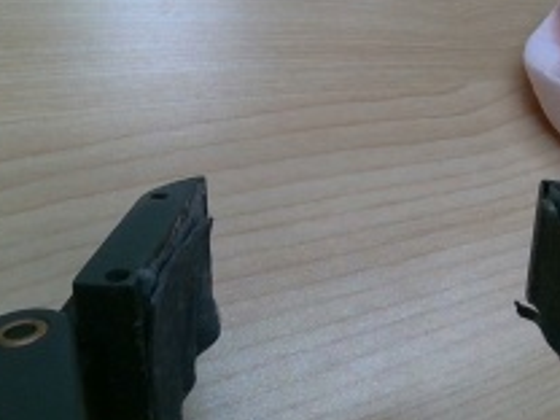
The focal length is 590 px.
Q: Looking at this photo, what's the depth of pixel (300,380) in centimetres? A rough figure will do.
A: 12 cm
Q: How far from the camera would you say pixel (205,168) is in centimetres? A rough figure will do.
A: 15 cm
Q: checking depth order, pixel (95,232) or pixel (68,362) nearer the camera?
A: pixel (68,362)
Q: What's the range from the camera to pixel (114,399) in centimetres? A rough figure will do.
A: 7 cm
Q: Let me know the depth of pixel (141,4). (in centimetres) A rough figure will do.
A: 18 cm
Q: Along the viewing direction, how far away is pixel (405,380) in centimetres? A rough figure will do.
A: 12 cm
